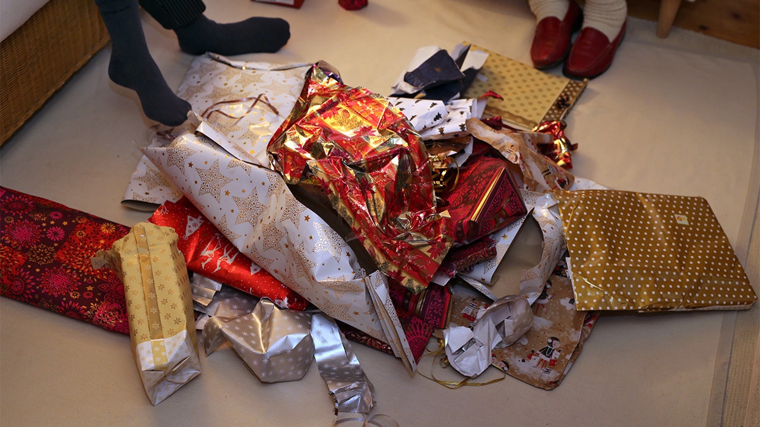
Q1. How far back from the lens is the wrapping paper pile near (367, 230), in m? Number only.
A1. 1.501

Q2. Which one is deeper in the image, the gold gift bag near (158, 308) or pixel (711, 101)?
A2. pixel (711, 101)

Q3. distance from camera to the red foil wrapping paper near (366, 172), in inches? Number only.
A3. 60.4

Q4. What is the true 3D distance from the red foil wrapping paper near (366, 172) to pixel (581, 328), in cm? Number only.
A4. 47.7

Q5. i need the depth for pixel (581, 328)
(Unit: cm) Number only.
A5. 156.5

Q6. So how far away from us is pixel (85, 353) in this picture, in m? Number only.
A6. 1.539

